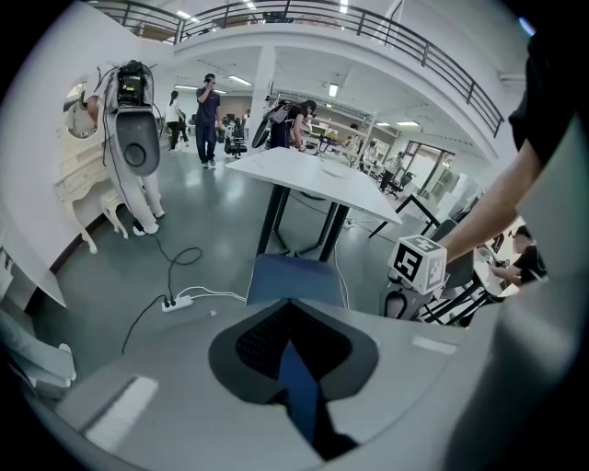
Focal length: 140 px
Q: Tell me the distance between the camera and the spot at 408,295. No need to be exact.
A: Roughly 21 cm from the viewpoint.
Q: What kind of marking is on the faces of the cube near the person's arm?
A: The cube has black and white square patterns, like printed tracking markers.
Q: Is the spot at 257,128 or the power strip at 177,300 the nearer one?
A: Looks like the power strip at 177,300.
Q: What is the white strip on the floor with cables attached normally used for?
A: Supplying power to several plugs
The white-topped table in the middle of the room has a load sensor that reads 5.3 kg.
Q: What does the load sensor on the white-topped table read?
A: The load sensor on the table reads 5.3 kg.
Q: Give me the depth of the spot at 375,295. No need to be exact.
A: Approximately 105 cm.
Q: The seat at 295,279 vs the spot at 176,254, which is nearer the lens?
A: The seat at 295,279, it seems.
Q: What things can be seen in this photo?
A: There are several people, a white-topped table, chairs, a white dressing table with a mirror, cables on the floor, a cube with markers and an upper-level railing.
